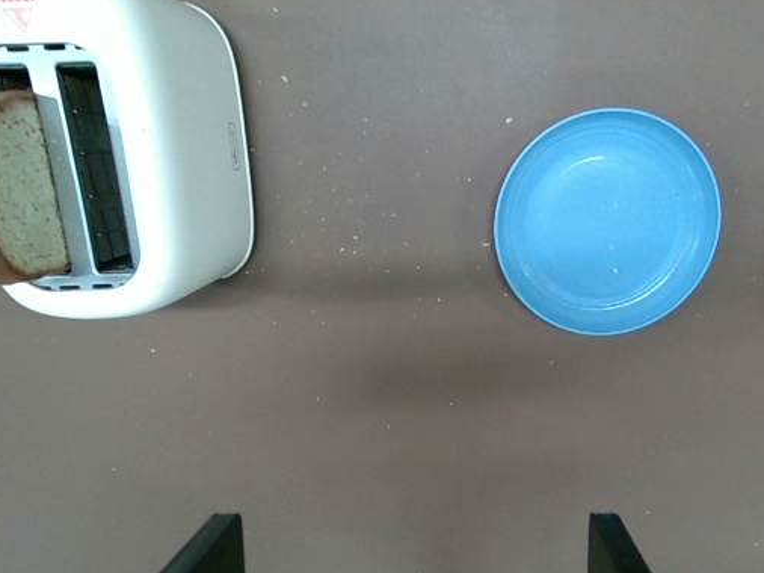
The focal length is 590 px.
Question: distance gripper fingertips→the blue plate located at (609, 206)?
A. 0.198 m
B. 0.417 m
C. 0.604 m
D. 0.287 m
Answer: B

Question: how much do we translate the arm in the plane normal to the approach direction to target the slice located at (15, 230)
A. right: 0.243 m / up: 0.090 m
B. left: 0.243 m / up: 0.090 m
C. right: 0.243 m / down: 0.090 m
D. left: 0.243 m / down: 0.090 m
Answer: B

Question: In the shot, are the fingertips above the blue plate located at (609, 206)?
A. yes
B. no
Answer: B

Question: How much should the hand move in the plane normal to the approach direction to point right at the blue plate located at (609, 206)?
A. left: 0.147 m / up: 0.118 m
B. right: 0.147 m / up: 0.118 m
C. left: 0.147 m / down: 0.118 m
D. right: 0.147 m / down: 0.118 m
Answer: B

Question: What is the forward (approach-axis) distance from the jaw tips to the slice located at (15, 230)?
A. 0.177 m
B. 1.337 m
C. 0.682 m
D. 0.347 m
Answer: A

